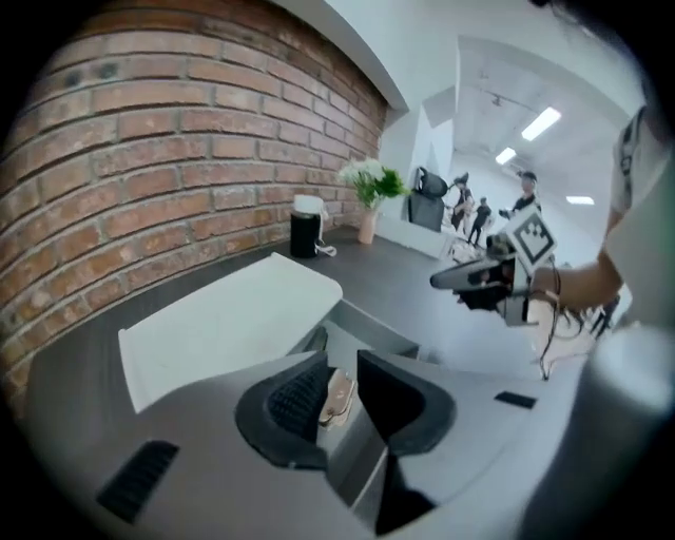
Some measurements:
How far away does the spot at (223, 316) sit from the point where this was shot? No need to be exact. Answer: approximately 146 millimeters
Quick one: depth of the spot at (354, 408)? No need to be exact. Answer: approximately 153 millimeters
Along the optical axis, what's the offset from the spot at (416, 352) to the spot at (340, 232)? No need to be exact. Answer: approximately 489 millimeters
